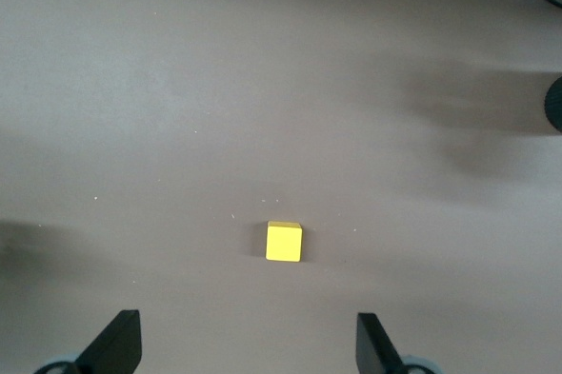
To bring the tool in line with the block near (284, 243), nudge it right.
Seen from the camera, the block near (284, 243) lies at a depth of 53.5 cm.
